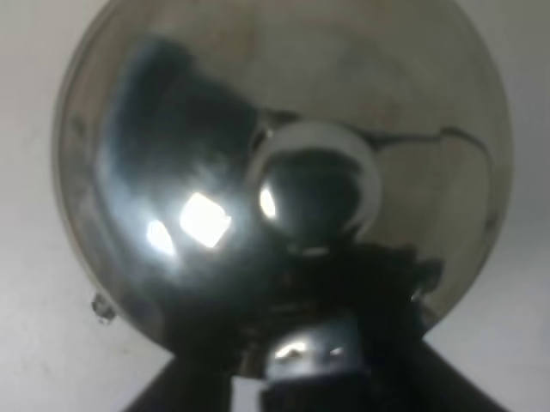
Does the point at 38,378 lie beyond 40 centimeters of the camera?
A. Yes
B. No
B
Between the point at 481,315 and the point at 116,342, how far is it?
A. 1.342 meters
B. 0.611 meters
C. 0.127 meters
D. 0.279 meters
C
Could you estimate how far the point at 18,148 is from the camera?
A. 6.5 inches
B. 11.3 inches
A
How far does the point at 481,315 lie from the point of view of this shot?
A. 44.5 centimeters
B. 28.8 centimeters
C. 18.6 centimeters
C
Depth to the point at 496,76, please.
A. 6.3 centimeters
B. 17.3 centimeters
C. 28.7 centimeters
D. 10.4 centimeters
B
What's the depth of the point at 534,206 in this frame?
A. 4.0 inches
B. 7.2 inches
B
